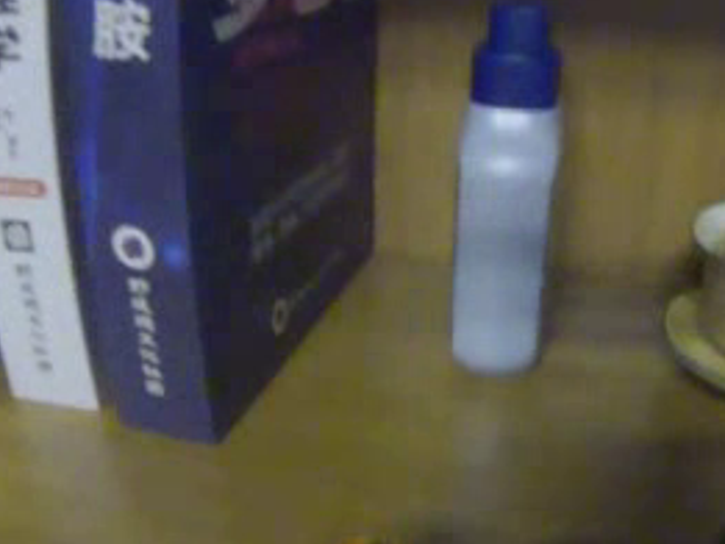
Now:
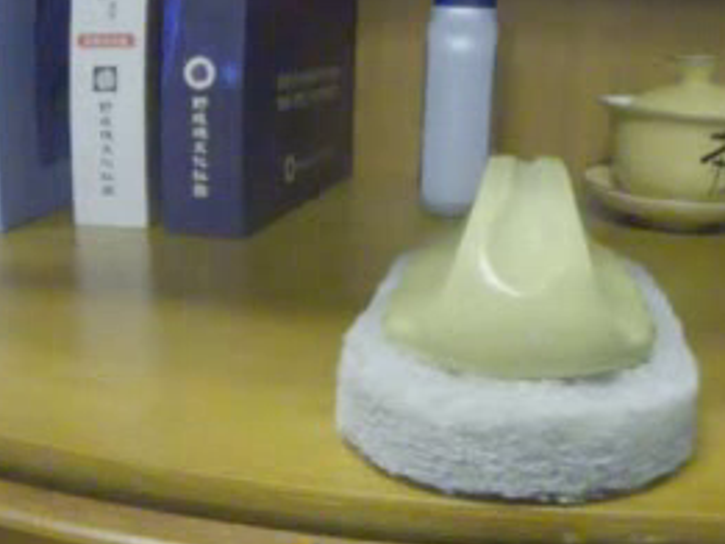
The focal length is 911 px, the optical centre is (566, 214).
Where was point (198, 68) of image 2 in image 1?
[130, 241]
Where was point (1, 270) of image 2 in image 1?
out of view
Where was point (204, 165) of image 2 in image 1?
[155, 359]
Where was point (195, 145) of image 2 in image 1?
[141, 336]
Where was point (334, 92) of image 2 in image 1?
[342, 182]
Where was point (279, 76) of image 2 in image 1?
[253, 215]
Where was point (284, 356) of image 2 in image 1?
out of view
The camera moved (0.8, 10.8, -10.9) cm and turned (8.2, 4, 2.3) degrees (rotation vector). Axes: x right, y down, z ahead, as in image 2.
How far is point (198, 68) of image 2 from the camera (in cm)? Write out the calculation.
Match in image 1: (130, 241)
Lens distortion: too large to triangulate
Depth by eye ≈ 32.5 cm
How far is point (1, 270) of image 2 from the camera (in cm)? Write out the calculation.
Match in image 1: out of view, so can't triangulate
Depth by eye ≈ 26.6 cm
